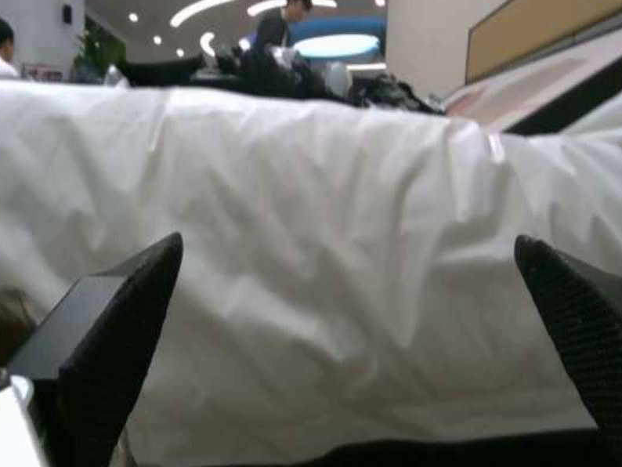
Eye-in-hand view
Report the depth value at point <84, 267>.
In this image, the depth of point <84, 267> is roughly 0.343 m.

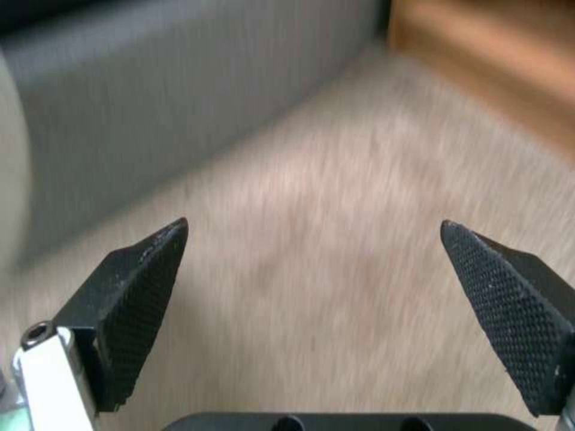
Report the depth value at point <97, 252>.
In this image, the depth of point <97, 252> is roughly 0.404 m.

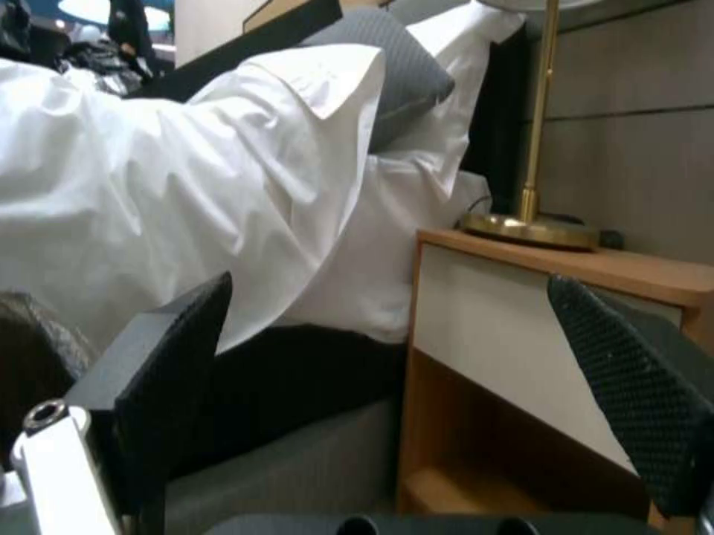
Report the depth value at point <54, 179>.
In this image, the depth of point <54, 179> is roughly 0.330 m.

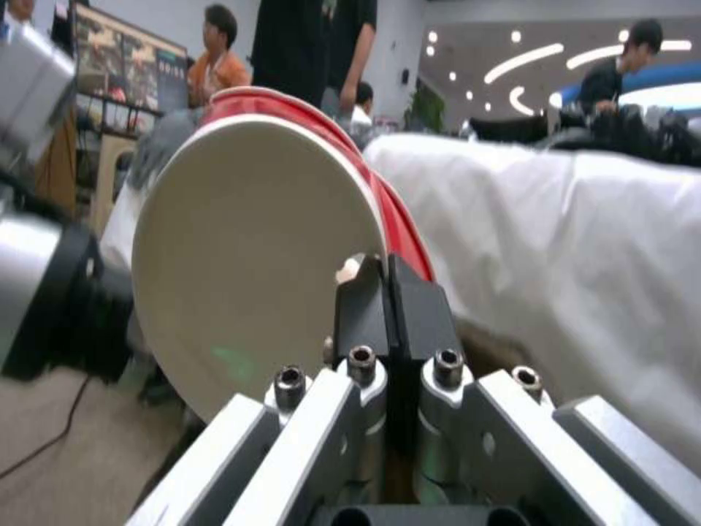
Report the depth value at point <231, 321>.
In this image, the depth of point <231, 321> is roughly 0.171 m.

